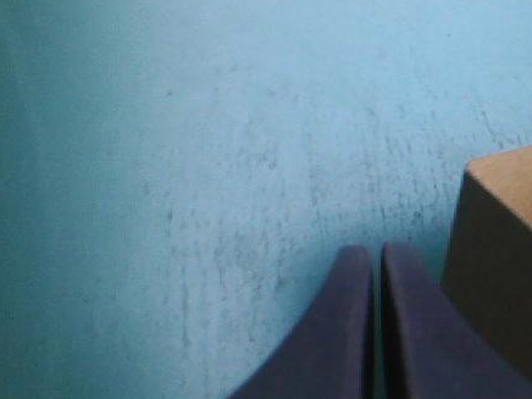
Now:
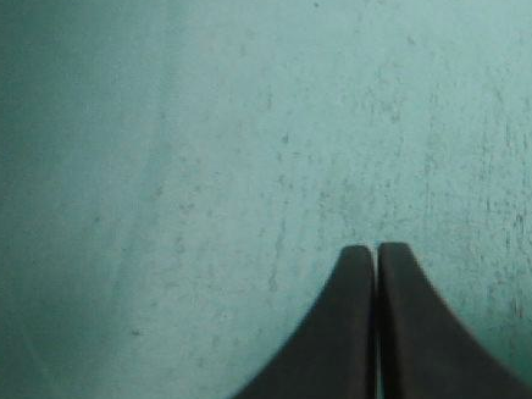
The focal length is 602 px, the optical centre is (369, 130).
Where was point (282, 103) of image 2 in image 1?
[160, 186]
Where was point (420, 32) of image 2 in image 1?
[280, 81]
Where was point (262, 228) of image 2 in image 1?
[165, 297]
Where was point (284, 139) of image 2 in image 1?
[169, 216]
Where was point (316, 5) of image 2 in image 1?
[173, 92]
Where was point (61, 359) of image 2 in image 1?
out of view
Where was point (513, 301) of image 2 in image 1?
hidden
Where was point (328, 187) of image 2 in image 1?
[220, 243]
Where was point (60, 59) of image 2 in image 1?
out of view
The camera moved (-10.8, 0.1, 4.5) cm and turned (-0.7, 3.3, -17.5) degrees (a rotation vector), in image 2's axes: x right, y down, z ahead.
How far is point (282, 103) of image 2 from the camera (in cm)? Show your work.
In image 1: (160, 186)
Lens distortion: small
Corrected for the turn = (160, 186) rotated by (0.7, -3.3, 17.5) degrees = (115, 108)
Shift in x = 115 - 282 = -167 px
Pixels from centre = 115 - 369 = -254 px
Depth = (focal length * move right - pixels from centre * move ahead) / shift = (602 * (-10.8) - (-254) * 4.5) / (-167) = (-6501.6 - (-1143)) / (-167) = -5358.6 / (-167) = 32.1 cm
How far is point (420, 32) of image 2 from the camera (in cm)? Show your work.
In image 1: (280, 81)
Lens distortion: small
Corrected for the turn = (280, 81) rotated by (0.7, -3.3, 17.5) degrees = (265, 43)
Shift in x = 265 - 420 = -155 px
Pixels from centre = 265 - 369 = -104 px
Depth = (focal length * move right - pixels from centre * move ahead) / shift = (602 * (-10.8) - (-104) * 4.5) / (-155) = (-6501.6 - (-468)) / (-155) = -6033.6 / (-155) = 38.9 cm
